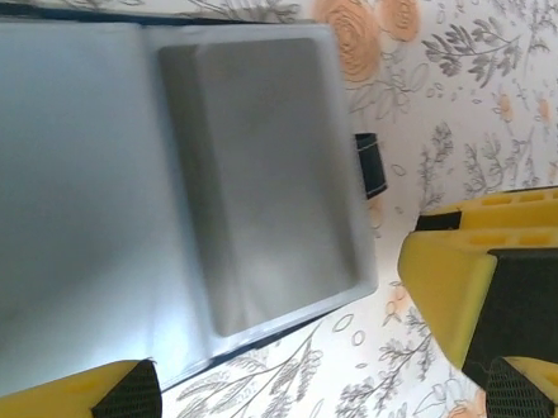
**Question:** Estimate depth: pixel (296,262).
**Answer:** 16.0 cm

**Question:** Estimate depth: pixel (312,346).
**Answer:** 18.1 cm

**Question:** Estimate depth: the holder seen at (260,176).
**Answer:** 15.2 cm

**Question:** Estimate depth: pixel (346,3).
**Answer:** 19.8 cm

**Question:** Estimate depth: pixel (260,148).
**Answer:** 15.2 cm

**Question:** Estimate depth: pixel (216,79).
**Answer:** 14.3 cm

